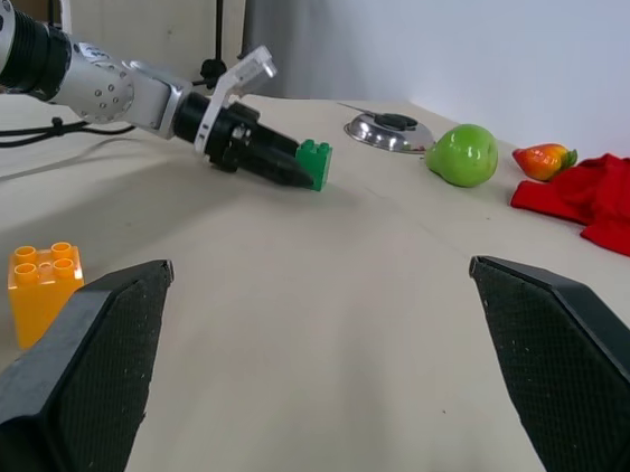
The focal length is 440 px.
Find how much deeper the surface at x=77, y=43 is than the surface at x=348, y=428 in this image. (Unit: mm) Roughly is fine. By about 138 millimetres.
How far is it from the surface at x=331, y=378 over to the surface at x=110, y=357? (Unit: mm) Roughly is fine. My estimate is 180 millimetres.
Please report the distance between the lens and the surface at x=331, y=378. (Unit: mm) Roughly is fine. The camera is 235 millimetres from the surface at x=331, y=378.
